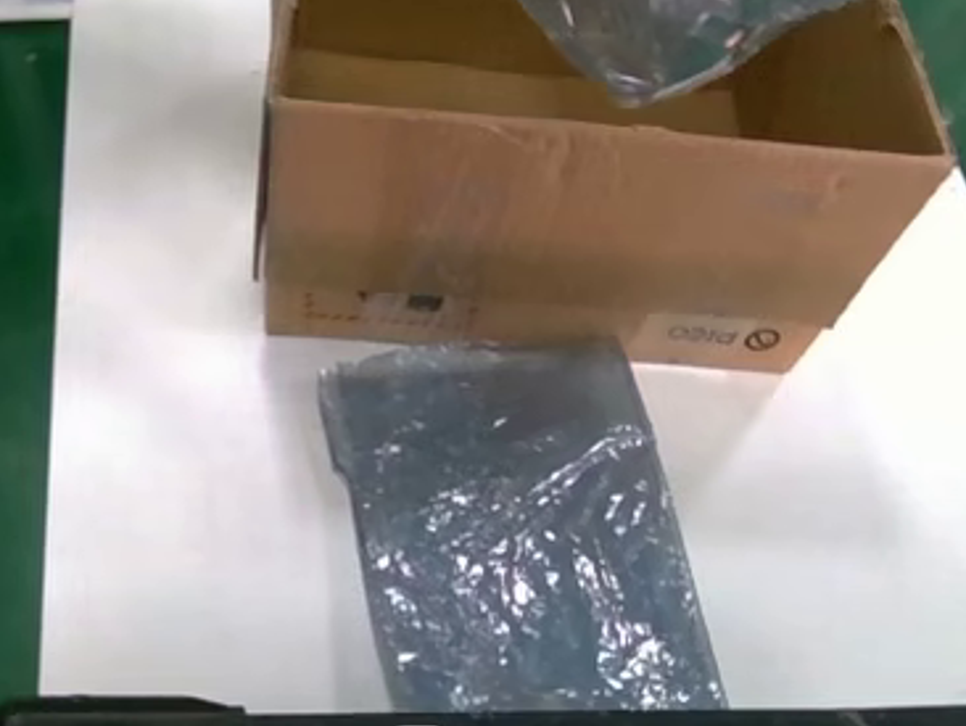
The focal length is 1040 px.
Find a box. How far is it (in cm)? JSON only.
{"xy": [455, 188], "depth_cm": 47.5}
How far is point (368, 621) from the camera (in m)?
0.509
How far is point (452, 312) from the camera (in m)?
0.558
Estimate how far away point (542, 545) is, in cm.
51.6
